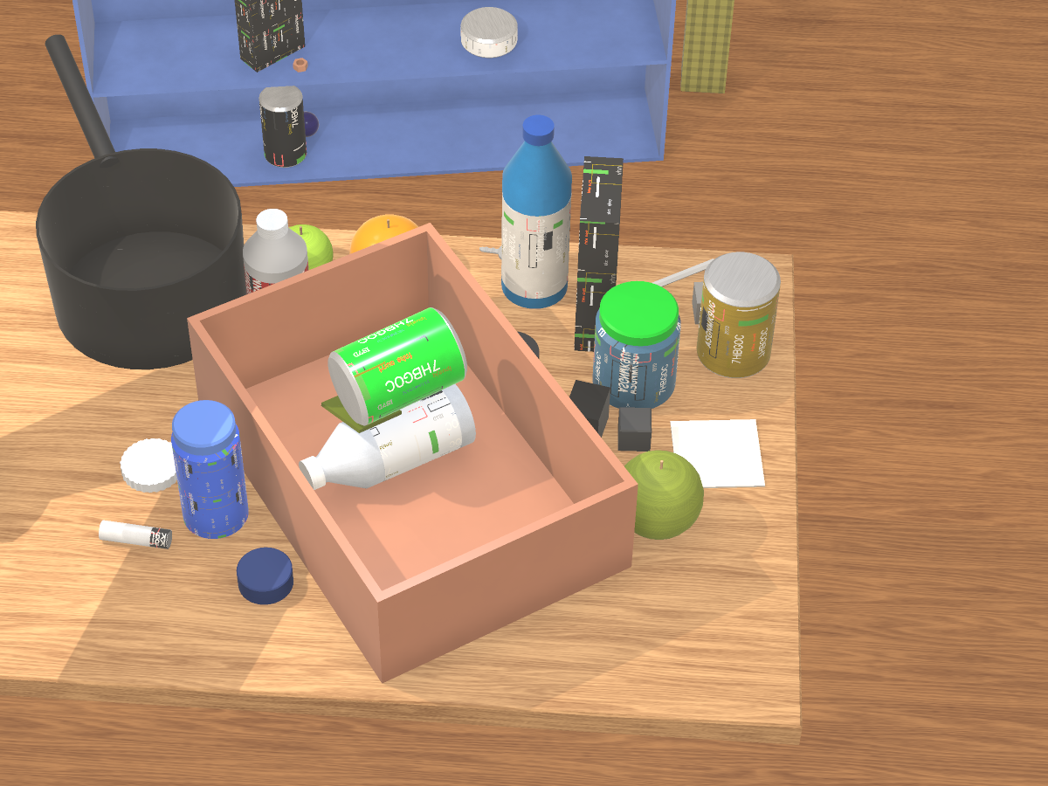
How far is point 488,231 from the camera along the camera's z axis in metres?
3.495

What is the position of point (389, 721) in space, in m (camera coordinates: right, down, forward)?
(-0.170, 0.415, 2.907)

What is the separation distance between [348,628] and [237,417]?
0.227 meters

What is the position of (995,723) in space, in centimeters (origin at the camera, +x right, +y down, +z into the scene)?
(59.6, 41.8, 291.8)

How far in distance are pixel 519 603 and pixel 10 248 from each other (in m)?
0.705

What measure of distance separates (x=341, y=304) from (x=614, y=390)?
0.280 m

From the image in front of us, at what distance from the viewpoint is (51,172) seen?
11.709 feet

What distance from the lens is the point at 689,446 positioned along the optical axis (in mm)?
2218

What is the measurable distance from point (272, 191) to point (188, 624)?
1.565 m

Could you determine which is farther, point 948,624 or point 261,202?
point 261,202

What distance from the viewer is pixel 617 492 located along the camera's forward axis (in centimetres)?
202.6

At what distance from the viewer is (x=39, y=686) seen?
2039 millimetres

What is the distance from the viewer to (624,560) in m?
2.109

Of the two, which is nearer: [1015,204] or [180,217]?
[180,217]

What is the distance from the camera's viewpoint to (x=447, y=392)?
217.0 centimetres

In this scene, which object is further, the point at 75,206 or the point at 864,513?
the point at 864,513

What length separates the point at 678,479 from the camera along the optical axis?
82.56 inches
